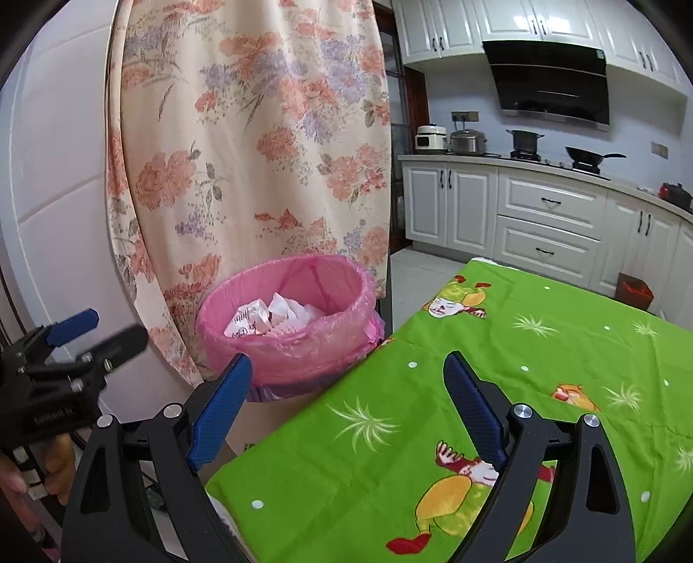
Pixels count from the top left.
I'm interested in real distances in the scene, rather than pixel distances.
Determine the distance from the spot at pixel (449, 335) to the spot at pixel (474, 202).
Answer: Approximately 5.2 feet.
Which one's further back, the spot at pixel (449, 335) or the spot at pixel (474, 202)?
Answer: The spot at pixel (474, 202).
From the spot at pixel (508, 173), how far is the spot at pixel (517, 176)?
Answer: Approximately 0.2 feet.
Determine the distance from the spot at pixel (472, 176) to the spot at pixel (249, 500).
Answer: Approximately 6.2 feet.
From this vantage point, how far off is the spot at pixel (249, 500)?
Answer: Approximately 0.6 feet.
So how far away from us is the spot at pixel (470, 173) in this picture?
Answer: Approximately 5.0 feet.
Judge whether the spot at pixel (472, 176) lies more than 8.8 feet away from the camera. (Y/N)
Answer: N.
I need to know: is the spot at pixel (517, 176) over 7 feet from the camera? (Y/N)
Answer: N.
